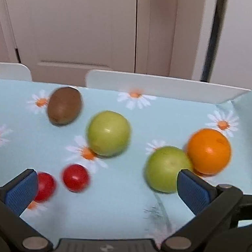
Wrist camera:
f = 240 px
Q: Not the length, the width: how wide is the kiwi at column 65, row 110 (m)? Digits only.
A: 0.051
